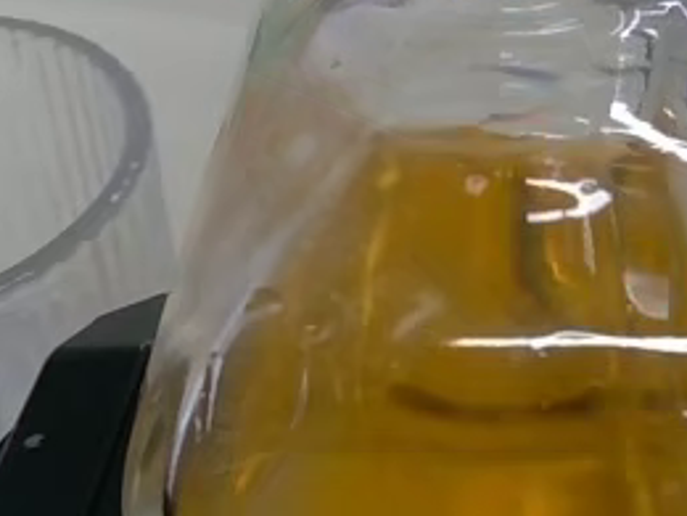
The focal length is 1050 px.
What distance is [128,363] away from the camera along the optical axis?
3.01 inches

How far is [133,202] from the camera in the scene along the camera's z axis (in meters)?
0.130

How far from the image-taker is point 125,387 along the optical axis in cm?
7.3

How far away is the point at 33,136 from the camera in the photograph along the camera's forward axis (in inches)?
6.50

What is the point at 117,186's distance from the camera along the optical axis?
0.425 feet
